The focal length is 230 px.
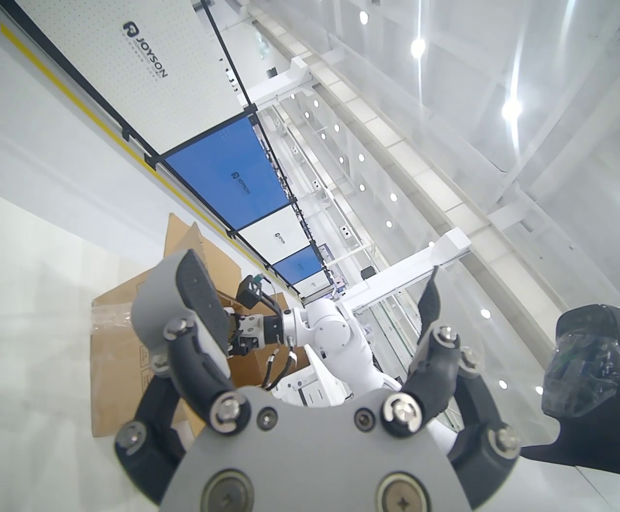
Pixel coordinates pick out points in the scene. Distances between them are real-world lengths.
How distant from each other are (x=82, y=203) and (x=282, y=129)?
733.4 cm

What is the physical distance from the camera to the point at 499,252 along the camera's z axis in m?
4.876

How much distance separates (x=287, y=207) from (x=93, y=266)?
3.237 metres

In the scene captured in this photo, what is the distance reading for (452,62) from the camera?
160.61 inches

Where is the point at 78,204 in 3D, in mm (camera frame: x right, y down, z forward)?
(-1333, -290, 1215)

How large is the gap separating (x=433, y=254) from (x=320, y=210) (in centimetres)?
344.5

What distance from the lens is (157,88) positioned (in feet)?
5.864

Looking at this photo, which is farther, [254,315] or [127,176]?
[127,176]

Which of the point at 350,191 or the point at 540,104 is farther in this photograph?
the point at 350,191

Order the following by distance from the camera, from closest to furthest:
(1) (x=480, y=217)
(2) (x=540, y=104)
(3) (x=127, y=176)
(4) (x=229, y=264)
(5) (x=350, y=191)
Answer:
(4) (x=229, y=264) → (3) (x=127, y=176) → (2) (x=540, y=104) → (1) (x=480, y=217) → (5) (x=350, y=191)

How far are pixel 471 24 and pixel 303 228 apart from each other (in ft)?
14.301

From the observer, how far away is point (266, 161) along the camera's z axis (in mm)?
2822

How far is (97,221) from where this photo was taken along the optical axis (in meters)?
1.294

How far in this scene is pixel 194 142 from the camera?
227.5 cm

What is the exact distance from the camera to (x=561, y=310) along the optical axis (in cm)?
426.7

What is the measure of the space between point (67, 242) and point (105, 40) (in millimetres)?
2029

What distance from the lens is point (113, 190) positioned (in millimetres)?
1539

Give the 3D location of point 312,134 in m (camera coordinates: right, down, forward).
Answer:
(-0.113, -4.169, 7.851)

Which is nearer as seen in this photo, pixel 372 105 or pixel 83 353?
pixel 83 353

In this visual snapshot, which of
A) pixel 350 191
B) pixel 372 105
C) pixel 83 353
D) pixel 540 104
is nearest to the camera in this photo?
pixel 83 353

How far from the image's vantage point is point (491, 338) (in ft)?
18.642

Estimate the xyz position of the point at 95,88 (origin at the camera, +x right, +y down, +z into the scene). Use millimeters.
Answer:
(-1683, -1270, 1603)

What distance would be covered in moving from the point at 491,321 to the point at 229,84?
7.151 meters
